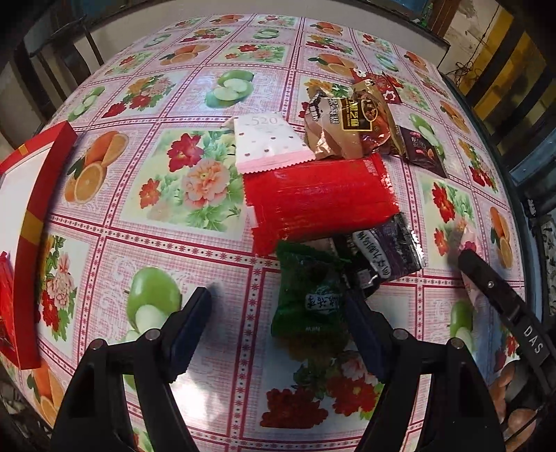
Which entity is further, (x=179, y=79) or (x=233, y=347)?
(x=179, y=79)

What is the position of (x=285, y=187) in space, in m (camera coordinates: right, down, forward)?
(0.005, -0.030, 0.135)

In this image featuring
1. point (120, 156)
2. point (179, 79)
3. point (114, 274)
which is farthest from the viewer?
point (179, 79)

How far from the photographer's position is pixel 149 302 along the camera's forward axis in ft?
0.373

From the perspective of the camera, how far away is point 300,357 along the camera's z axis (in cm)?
11.1

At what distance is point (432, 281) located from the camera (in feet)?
0.448

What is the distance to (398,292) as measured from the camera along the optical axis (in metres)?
0.131

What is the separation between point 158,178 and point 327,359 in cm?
17.5

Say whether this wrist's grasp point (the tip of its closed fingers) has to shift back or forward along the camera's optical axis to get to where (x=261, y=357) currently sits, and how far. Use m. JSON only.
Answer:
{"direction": "back", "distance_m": 0.021}

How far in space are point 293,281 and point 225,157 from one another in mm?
107

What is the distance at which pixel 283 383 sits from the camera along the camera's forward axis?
10.4 cm

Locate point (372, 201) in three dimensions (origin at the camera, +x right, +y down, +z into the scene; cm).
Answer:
(6.6, -2.2, 13.7)

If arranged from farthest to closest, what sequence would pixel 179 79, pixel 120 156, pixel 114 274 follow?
pixel 179 79
pixel 120 156
pixel 114 274

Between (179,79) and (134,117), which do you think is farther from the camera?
(179,79)

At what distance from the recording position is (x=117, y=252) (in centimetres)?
12.2

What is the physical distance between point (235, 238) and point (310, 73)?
0.235 metres

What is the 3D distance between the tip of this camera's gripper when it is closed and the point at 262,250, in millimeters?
26

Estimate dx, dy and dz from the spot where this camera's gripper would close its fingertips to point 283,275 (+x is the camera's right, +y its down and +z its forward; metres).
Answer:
(0.004, -0.012, -0.013)

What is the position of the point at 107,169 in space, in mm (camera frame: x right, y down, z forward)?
(-155, -59, 144)

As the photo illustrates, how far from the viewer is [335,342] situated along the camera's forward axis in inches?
4.57

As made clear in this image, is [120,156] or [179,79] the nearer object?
[120,156]

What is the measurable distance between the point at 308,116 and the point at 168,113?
0.462 feet

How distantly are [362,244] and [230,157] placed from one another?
115 mm

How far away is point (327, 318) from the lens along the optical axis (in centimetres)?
11.0

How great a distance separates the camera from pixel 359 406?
0.324 feet

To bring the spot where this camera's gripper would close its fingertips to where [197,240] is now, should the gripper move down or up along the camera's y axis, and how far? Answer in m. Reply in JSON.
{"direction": "up", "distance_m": 0.031}

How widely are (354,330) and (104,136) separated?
28.0 cm
